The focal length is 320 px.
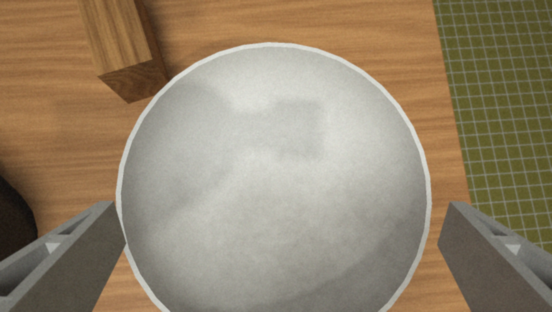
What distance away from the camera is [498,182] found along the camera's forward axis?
3.175 ft

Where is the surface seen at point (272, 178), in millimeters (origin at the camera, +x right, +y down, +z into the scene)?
(-3, 17, 252)

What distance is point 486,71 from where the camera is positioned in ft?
3.413

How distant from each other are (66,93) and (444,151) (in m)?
0.312

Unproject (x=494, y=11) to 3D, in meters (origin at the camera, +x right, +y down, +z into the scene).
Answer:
(0.731, -0.485, 1.087)

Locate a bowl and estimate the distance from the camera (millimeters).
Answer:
(273,187), 250 millimeters

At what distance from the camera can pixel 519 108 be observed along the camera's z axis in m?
1.019

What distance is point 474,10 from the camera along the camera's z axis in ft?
3.560

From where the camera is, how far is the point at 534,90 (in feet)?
3.389

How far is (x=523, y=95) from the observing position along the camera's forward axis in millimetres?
1028

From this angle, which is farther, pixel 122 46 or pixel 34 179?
pixel 34 179

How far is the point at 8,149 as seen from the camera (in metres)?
0.253

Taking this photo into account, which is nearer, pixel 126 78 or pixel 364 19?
pixel 126 78

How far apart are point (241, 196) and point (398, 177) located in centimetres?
11.5

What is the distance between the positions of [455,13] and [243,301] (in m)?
1.207

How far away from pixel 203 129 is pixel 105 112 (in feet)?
0.285

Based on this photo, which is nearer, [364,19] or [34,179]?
[34,179]

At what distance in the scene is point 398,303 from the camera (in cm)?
24.0
